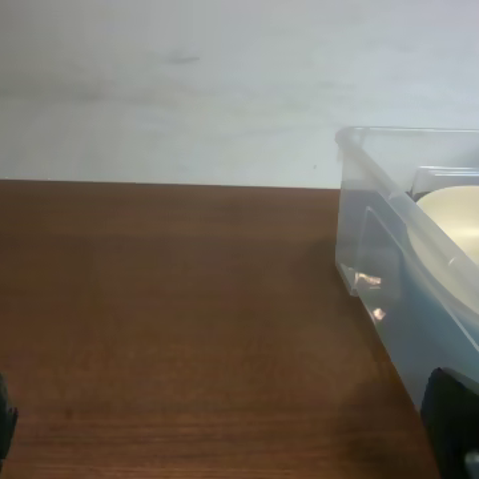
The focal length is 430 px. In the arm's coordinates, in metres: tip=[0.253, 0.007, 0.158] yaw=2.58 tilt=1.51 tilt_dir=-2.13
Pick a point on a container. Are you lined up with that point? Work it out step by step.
Container: at (402, 161)
Spot straight below the gripper: below the picture
Gap right in the picture ~ 0.178 m
Gap up in the picture ~ 0.344 m
Picture right, in the arm's axes = (cos(yaw), sin(yaw)) = (cos(2.58), sin(2.58)) = (-0.846, 0.533)
Picture up, in the arm's axes = (-sin(yaw), cos(yaw)) = (-0.533, -0.846)
Move = gap right * picture right + gap up * picture up = 0.178 * (-0.846, 0.533) + 0.344 * (-0.533, -0.846) = (-0.334, -0.196) m
Goal = tip + move = (0.253, 0.007) + (-0.334, -0.196) = (-0.081, -0.189) m
Distance to move = sqrt((-0.334)**2 + (-0.196)**2) = 0.387 m
Lined up (within 0.02 m)? 0.387 >= 0.02, so no
